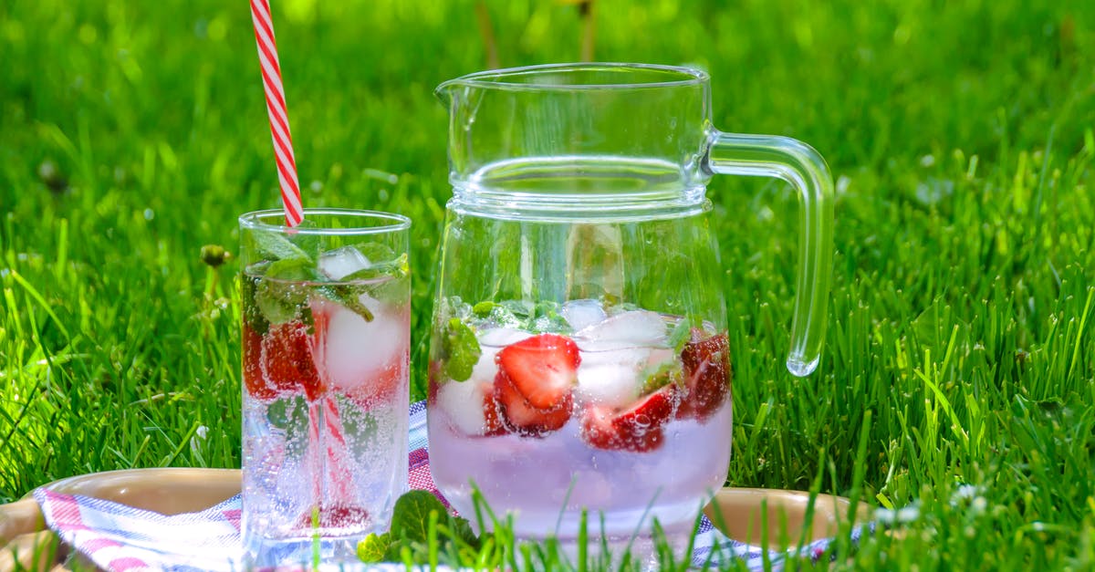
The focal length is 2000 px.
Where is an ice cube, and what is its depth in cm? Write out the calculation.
Pixel: (363, 344)
Edge pixels: (328, 374), (400, 314)
Size in pixels = sqrt((400 - 328)**2 + (374 - 314)**2) = 94 px
Actual size ~ 3.9 cm
Distance from the camera = focal length * actual size / size in pixels = 2000 * 3.9 / 94 = 83.0 cm
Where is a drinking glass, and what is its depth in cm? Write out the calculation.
Pixel: (322, 380)
Edge pixels: (312, 565), (332, 210)
Size in pixels = sqrt((332 - 312)**2 + (565 - 210)**2) = 356 px
Actual size ~ 14.8 cm
Distance from the camera = focal length * actual size / size in pixels = 2000 * 14.8 / 356 = 83.1 cm
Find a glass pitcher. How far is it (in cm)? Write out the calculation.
Pixel: (598, 297)
Edge pixels: (565, 540), (624, 67)
Size in pixels = sqrt((624 - 565)**2 + (540 - 67)**2) = 477 px
Actual size ~ 19.8 cm
Distance from the camera = focal length * actual size / size in pixels = 2000 * 19.8 / 477 = 83.0 cm
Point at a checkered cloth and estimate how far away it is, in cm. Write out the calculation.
Pixel: (224, 540)
Edge pixels: (47, 521), (822, 540)
Size in pixels = sqrt((822 - 47)**2 + (540 - 521)**2) = 775 px
Actual size ~ 33.7 cm
Distance from the camera = focal length * actual size / size in pixels = 2000 * 33.7 / 775 = 87.0 cm
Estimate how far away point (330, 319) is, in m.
0.822
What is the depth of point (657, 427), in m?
0.814
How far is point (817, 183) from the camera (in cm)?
85.3
